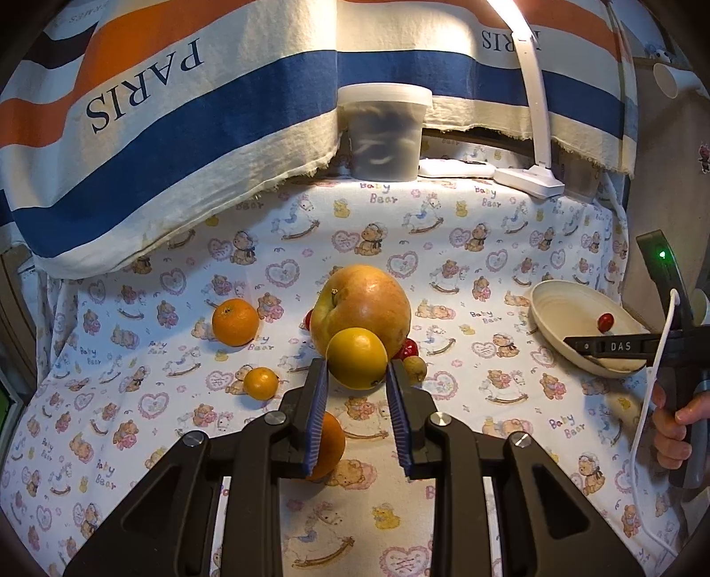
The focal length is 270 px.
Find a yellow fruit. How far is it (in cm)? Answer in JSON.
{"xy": [356, 355], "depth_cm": 11.7}
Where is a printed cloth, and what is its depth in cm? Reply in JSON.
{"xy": [136, 365], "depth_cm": 23.2}
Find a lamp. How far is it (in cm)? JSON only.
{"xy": [536, 181], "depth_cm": 26.7}
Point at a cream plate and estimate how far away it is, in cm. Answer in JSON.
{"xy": [566, 309], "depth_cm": 28.9}
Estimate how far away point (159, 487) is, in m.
0.043
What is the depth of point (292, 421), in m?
0.075
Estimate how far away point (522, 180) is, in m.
0.277
